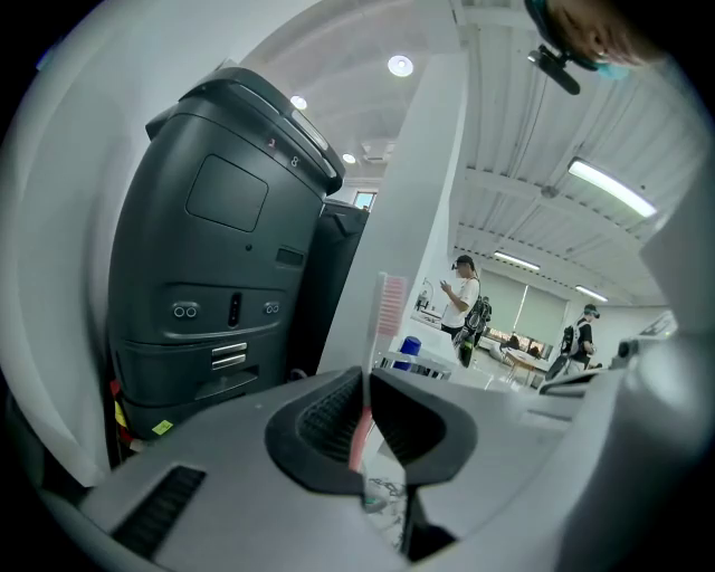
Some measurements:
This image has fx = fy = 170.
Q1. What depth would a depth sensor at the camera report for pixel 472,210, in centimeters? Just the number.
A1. 269.2

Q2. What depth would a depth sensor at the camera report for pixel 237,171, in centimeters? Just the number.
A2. 26.0

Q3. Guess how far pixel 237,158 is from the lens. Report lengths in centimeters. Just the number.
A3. 24.7

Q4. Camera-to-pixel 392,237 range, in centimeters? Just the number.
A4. 55.8

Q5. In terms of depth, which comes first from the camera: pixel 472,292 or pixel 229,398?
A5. pixel 229,398

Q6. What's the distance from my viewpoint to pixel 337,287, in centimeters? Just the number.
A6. 76.3

